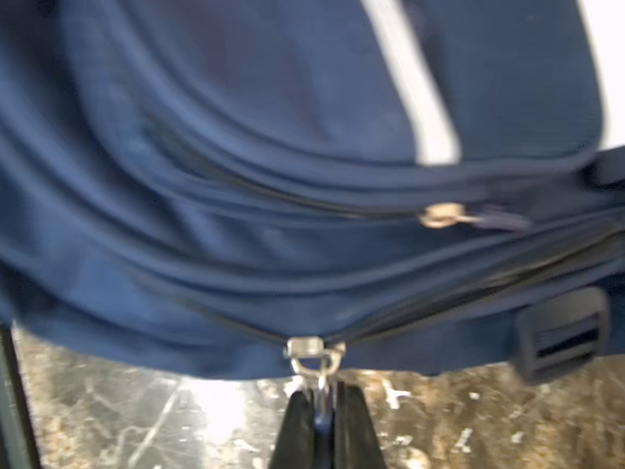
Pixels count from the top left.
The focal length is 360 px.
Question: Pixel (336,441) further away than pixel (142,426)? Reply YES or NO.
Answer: NO.

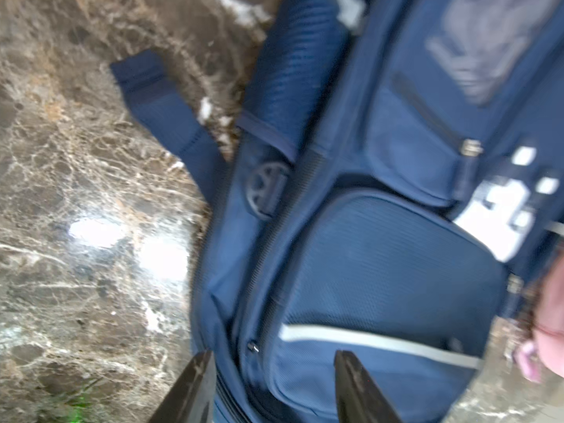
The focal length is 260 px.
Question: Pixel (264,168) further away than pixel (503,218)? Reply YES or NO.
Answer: NO.

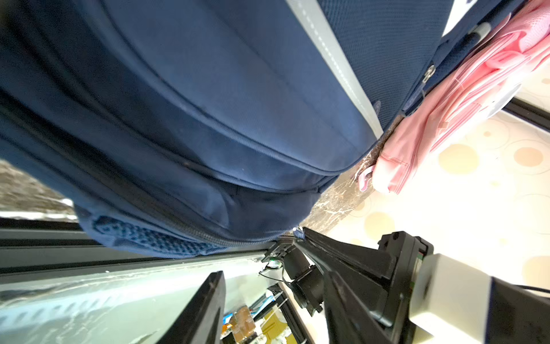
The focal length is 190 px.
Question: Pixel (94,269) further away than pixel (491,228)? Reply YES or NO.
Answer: NO.

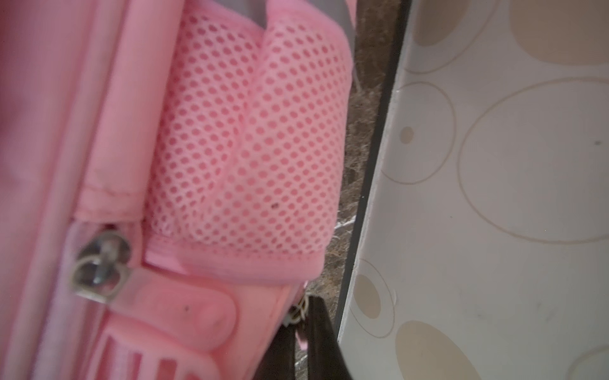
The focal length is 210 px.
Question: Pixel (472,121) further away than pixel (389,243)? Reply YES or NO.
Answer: NO.

